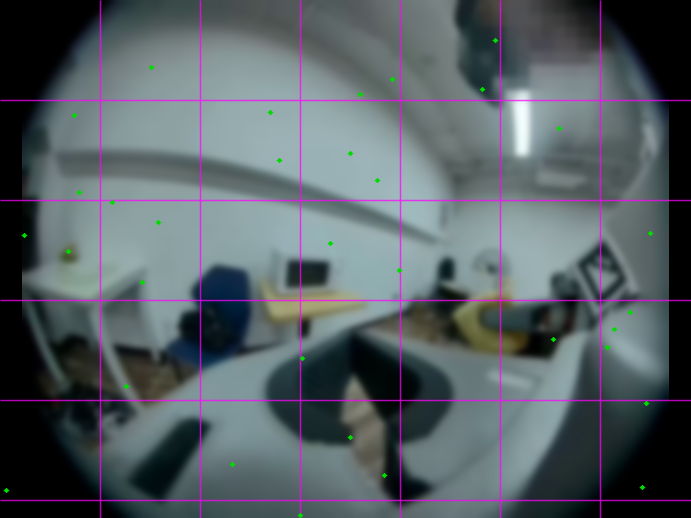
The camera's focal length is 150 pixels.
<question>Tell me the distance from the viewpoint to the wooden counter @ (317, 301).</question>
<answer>0.86 metres</answer>
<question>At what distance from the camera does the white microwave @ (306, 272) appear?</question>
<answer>0.90 metres</answer>
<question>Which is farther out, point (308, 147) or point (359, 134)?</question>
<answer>Point (359, 134)</answer>
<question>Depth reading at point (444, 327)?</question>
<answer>2.17 metres</answer>
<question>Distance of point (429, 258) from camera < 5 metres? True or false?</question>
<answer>True</answer>
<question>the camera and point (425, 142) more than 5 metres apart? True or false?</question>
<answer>False</answer>
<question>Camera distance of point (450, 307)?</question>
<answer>2.88 metres</answer>
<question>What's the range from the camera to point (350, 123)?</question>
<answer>1.15 metres</answer>
